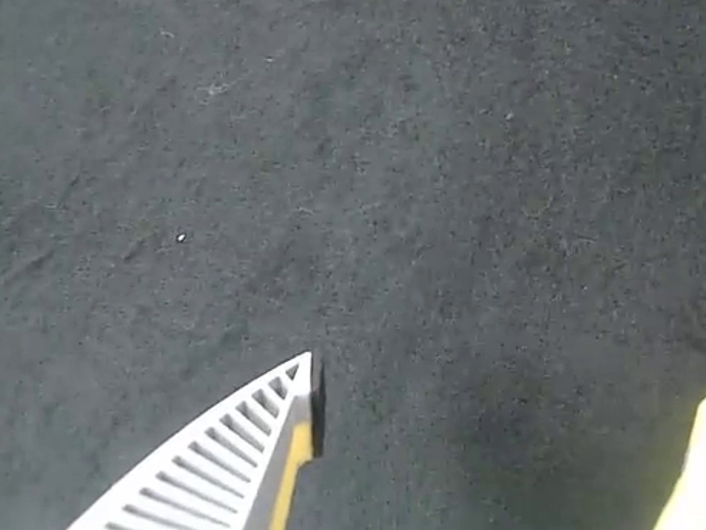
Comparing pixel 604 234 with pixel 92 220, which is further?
pixel 92 220

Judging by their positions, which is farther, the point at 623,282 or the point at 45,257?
the point at 45,257

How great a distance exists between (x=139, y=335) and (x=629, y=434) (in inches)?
5.38

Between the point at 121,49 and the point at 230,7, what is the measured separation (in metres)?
0.039

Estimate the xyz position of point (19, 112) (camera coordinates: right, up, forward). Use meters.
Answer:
(-0.112, 0.051, 0.219)

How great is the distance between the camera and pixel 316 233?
0.629 ft

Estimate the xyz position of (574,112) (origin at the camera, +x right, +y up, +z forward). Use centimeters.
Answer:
(6.4, 4.4, 18.8)

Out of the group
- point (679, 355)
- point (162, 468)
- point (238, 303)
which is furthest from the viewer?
point (238, 303)

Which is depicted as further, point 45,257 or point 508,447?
point 45,257

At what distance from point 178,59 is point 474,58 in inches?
3.76

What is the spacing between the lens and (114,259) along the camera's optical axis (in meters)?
0.201

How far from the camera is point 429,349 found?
7.01 inches

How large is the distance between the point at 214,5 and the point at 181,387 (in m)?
0.125

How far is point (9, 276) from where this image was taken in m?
0.205

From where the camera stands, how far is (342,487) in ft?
0.567

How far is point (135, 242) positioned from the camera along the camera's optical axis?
201 millimetres

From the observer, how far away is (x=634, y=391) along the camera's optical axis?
167mm

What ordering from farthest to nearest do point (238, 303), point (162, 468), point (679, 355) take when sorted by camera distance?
point (238, 303) → point (679, 355) → point (162, 468)

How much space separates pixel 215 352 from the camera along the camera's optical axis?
0.617 ft

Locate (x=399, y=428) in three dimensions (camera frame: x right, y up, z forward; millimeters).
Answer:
(12, -43, 174)

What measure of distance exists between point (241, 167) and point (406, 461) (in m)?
0.099

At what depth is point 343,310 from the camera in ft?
0.606
